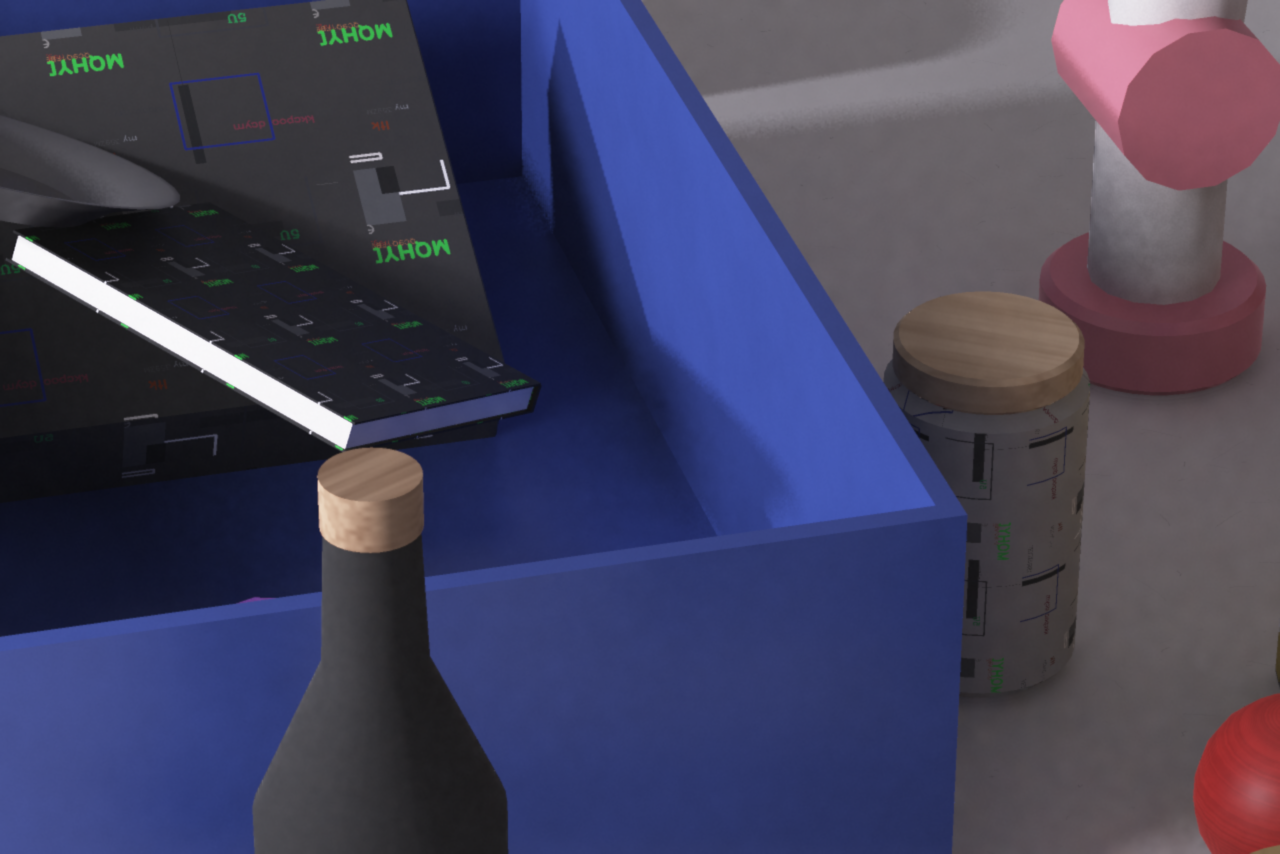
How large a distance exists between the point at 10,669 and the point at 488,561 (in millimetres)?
385

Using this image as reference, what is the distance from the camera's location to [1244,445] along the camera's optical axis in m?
1.942

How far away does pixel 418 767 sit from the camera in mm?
1360

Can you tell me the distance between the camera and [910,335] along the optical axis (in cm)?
173.5

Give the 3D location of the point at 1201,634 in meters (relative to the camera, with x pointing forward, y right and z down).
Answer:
(1.818, 0.218, 0.081)

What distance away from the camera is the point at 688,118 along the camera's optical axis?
1831 millimetres

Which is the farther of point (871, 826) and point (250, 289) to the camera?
point (250, 289)

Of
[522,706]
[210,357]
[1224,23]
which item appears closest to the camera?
[522,706]

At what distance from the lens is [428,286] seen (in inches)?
75.62

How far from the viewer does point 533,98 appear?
2099 mm

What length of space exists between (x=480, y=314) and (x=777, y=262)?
0.220 metres

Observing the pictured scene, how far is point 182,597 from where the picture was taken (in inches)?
72.14

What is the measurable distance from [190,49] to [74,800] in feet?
1.730

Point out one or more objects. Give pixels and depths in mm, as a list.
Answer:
- book (276,325): 1808 mm

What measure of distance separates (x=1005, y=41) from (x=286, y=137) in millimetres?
460

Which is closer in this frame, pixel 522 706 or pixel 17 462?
pixel 522 706

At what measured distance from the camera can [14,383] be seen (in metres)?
1.870

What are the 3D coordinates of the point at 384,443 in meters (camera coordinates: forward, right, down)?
(1.761, -0.096, 0.006)
